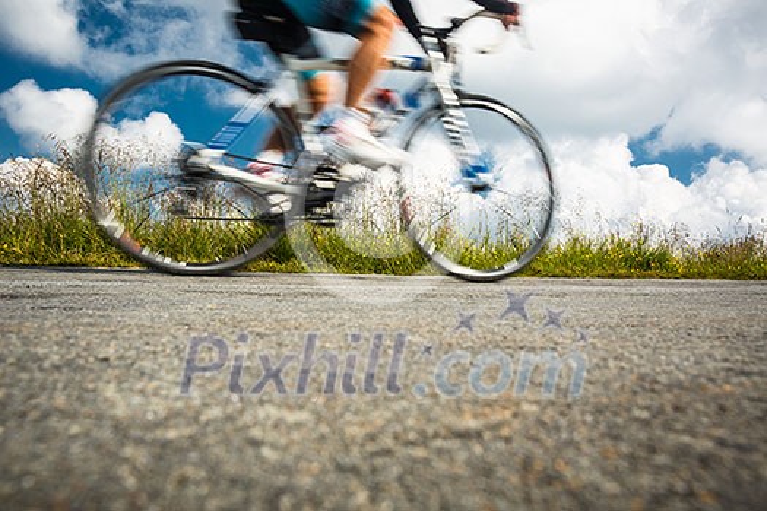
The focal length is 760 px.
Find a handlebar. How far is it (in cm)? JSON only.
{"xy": [472, 16], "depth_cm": 258.2}
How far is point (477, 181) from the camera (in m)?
2.64
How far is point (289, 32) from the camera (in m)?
2.52
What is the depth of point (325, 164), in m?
2.53
